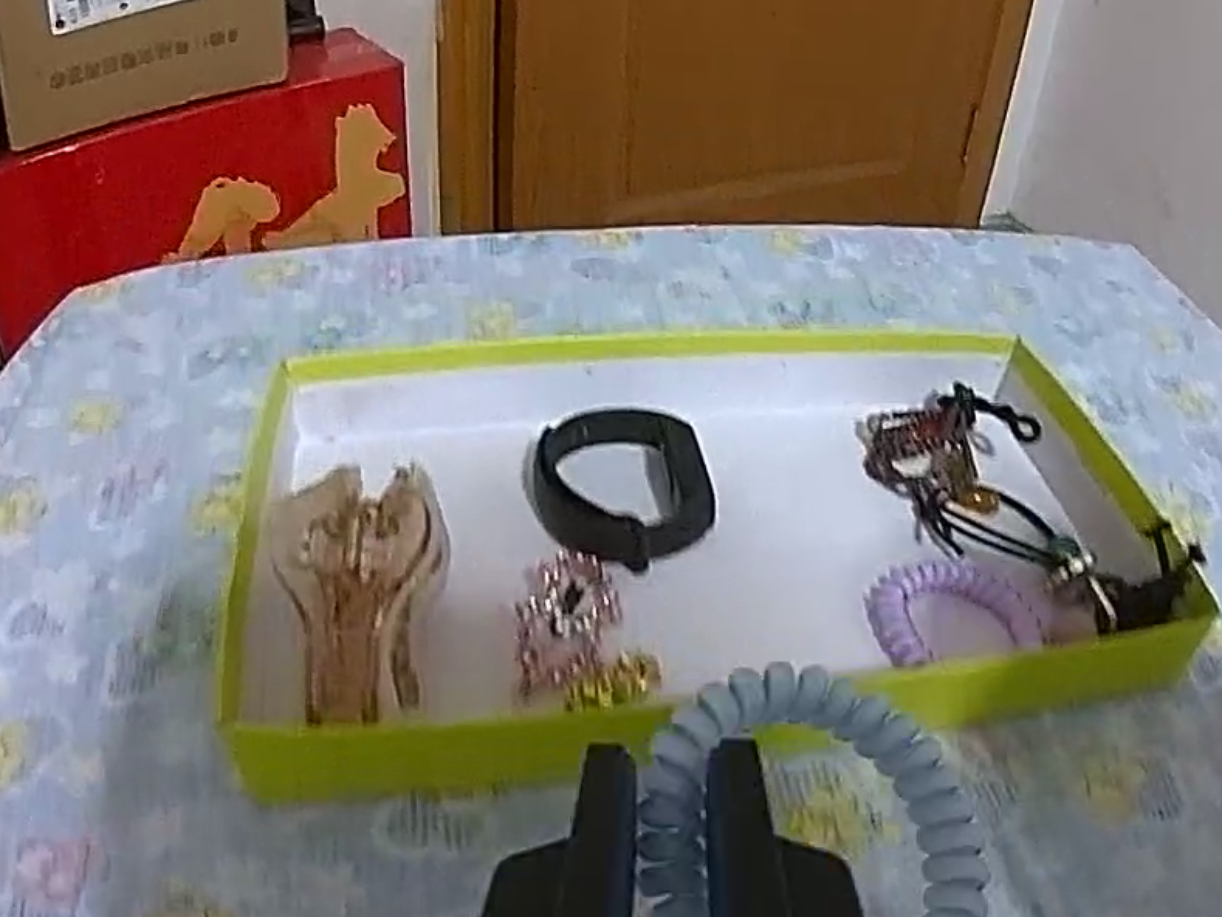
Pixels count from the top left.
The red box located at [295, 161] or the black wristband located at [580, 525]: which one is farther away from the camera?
the red box
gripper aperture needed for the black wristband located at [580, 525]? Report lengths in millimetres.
56 millimeters
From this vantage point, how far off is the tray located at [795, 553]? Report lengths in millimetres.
300 millimeters
